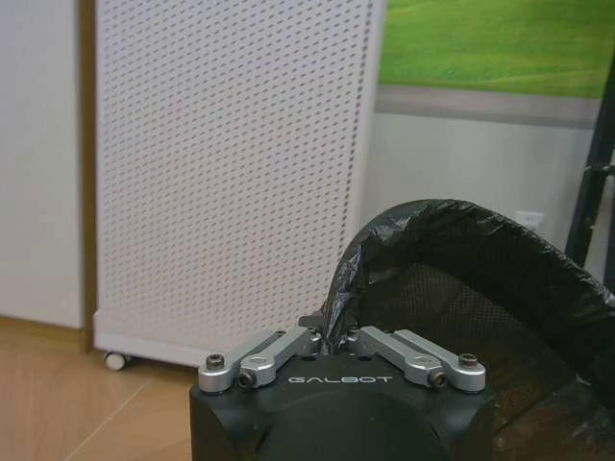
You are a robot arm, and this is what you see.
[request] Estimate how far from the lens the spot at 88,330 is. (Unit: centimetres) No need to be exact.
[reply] 92
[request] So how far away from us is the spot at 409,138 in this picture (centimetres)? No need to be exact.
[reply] 118
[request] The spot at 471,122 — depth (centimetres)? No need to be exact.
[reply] 114
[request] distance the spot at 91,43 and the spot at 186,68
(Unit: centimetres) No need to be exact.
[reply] 25
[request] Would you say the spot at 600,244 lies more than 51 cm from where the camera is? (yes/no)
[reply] yes
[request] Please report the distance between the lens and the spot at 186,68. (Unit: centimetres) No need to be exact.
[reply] 72
